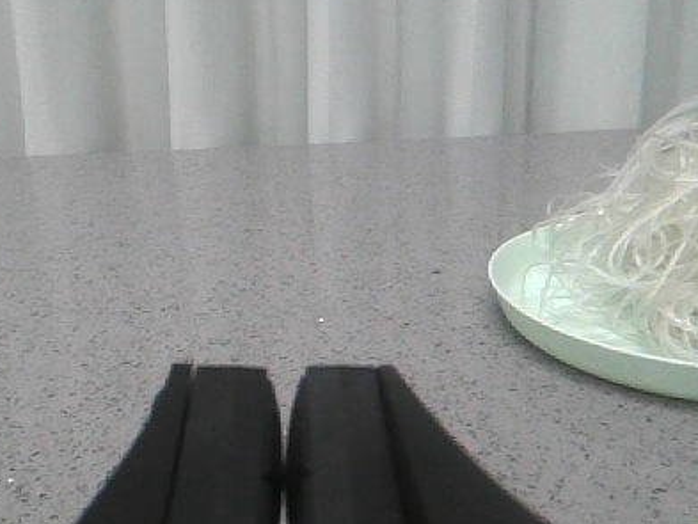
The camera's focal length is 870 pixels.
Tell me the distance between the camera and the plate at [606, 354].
34.9 cm
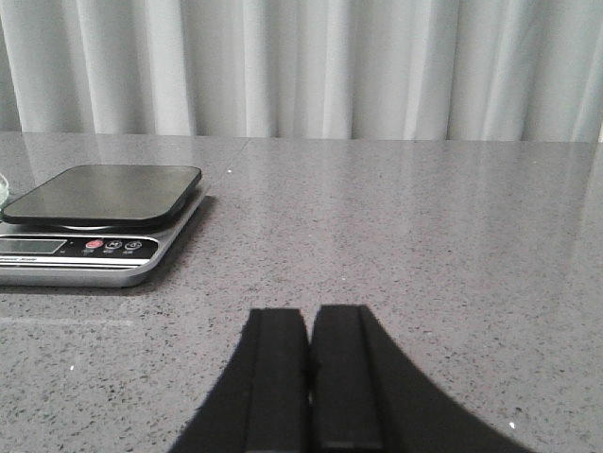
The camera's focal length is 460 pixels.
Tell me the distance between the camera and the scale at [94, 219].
36.2 cm
